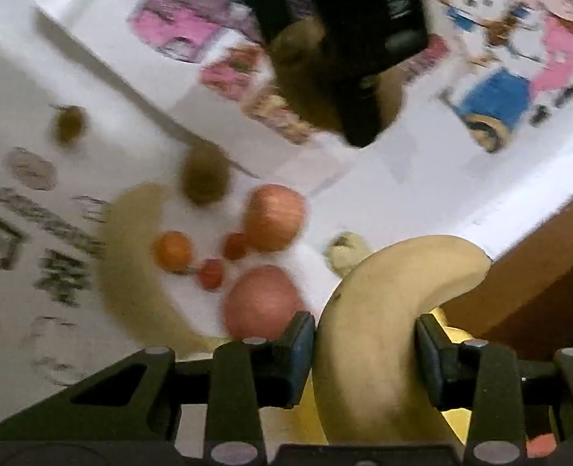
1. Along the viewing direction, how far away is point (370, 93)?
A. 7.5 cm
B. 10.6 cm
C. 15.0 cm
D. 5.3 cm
C.
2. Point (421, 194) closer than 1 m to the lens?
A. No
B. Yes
B.
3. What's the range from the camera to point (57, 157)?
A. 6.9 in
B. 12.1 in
B.
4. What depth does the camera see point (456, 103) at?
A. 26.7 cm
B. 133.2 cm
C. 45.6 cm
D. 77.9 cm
C.
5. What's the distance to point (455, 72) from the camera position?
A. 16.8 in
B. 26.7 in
A.
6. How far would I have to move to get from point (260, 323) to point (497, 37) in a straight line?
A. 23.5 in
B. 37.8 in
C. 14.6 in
C.
